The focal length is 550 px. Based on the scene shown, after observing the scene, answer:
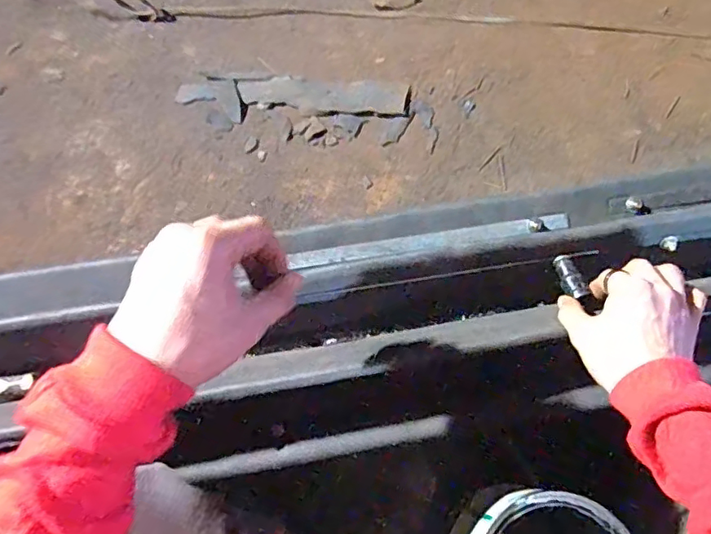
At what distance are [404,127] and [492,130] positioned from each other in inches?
5.80

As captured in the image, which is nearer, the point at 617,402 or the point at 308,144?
the point at 617,402

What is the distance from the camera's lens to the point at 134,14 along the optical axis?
0.970 meters

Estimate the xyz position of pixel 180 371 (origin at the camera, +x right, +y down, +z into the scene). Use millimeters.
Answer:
(-88, 52, 290)

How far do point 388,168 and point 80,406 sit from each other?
0.665 metres

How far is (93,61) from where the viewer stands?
982 millimetres

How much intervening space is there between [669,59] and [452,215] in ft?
2.196

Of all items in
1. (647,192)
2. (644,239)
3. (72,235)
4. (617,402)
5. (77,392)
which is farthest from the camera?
(72,235)

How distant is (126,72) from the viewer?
96.9cm

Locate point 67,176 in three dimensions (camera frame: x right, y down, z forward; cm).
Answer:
(-44.3, -14.1, 89.3)

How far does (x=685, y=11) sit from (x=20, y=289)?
1135mm

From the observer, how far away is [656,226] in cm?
46.4

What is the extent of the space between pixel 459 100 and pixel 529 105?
12.0cm

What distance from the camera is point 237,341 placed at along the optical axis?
12.34 inches

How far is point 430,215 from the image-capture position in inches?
20.96

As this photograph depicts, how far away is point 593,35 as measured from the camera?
934 mm

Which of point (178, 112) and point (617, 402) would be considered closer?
point (617, 402)

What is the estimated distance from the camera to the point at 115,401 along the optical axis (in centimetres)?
27.5

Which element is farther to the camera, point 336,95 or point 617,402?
point 336,95

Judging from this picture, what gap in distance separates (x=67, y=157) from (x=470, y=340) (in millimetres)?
758

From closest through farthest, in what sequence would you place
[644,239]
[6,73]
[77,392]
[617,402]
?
[77,392]
[617,402]
[644,239]
[6,73]

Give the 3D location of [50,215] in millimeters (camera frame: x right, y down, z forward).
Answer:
(-454, -78, 868)

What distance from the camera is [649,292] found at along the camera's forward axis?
375 millimetres
